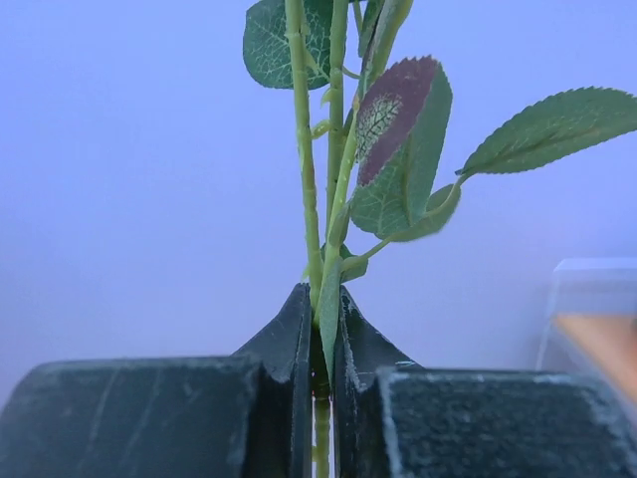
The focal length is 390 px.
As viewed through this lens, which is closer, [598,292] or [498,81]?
[498,81]

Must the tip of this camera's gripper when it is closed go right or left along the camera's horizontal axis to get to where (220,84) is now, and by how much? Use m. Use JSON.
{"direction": "left", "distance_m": 0.114}

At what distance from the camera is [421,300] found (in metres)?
0.503

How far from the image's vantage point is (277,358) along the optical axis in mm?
78

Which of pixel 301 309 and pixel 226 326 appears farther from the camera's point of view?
pixel 226 326

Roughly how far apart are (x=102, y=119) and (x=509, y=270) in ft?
1.689

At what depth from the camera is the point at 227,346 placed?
540mm

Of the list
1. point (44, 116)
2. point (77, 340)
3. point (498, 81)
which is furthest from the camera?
point (77, 340)

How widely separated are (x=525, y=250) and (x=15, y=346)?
0.706 metres

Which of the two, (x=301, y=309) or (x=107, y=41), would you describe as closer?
(x=301, y=309)

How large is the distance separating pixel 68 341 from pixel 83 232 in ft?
0.564

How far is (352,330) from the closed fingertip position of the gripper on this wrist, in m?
0.054

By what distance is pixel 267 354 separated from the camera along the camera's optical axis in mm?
81

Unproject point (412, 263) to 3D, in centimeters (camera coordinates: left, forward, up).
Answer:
(-10.7, 48.9, -2.3)

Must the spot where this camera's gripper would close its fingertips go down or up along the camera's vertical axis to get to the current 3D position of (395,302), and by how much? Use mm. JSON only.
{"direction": "down", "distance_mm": 56}

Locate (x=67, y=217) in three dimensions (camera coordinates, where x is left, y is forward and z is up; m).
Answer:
(0.326, 0.486, 0.035)

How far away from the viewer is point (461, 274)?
1.605 feet

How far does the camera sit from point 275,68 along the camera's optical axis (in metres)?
0.127

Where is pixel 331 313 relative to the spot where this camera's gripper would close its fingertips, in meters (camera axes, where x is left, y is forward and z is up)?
(-0.003, -0.042, -0.001)

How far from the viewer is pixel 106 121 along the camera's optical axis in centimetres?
44.4

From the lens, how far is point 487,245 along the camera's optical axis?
47.5cm

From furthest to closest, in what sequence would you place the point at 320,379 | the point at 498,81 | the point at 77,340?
the point at 77,340 → the point at 498,81 → the point at 320,379

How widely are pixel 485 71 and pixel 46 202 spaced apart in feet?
1.760

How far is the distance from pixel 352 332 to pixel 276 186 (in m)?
0.386

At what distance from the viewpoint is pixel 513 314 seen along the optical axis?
1.647 feet

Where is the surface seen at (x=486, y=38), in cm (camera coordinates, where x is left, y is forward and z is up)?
(-16.4, 39.8, 21.3)

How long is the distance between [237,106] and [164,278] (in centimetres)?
24.0
